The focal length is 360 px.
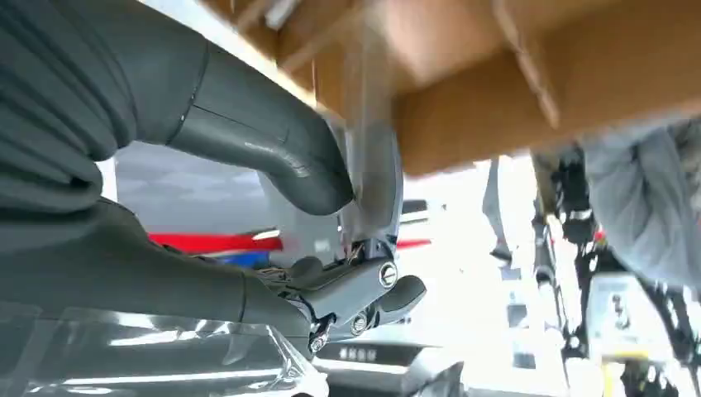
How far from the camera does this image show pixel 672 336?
1.41 meters

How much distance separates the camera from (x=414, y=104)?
0.767 ft

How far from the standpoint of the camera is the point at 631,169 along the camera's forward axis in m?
0.67

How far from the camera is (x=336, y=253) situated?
120.6cm

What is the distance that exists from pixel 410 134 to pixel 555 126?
0.277 feet

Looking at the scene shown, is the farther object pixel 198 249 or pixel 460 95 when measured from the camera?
pixel 198 249

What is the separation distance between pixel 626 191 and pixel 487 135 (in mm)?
655

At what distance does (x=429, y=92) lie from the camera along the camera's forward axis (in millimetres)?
229

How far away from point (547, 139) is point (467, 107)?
49mm

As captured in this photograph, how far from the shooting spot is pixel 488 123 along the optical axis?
198mm

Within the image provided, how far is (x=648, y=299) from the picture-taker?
4.738 ft

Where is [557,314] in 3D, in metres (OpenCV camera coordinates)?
(0.997, 0.550, 1.715)

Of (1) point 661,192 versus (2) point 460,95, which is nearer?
(2) point 460,95

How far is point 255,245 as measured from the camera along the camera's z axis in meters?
1.09

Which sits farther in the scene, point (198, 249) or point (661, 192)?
point (198, 249)

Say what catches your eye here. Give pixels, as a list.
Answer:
- thin pale card [374,158]

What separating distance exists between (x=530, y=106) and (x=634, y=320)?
1.75 m

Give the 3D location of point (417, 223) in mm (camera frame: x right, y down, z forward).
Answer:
(1027, 356, 5609)
